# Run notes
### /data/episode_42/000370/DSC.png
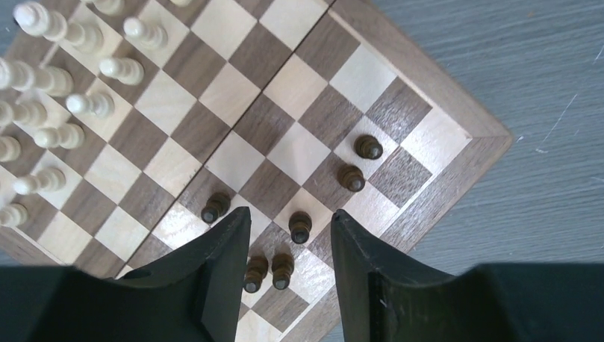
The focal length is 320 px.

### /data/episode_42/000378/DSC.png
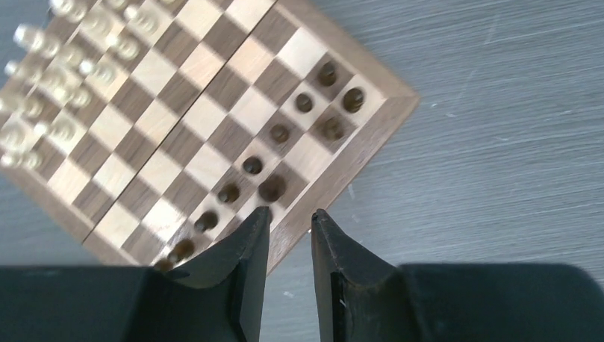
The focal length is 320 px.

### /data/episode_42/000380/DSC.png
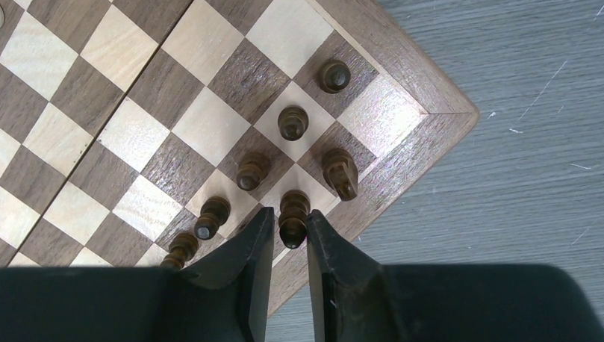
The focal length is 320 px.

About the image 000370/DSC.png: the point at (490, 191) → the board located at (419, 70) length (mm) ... 107
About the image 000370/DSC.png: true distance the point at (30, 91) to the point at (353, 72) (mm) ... 208
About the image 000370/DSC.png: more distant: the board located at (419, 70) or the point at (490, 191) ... point at (490, 191)
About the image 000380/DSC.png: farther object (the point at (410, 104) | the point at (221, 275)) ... point at (410, 104)
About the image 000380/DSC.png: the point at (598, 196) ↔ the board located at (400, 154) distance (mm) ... 138
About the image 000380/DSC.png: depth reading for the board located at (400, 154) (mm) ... 170
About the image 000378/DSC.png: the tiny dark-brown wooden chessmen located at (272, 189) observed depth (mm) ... 271
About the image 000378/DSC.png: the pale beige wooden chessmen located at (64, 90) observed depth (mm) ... 275
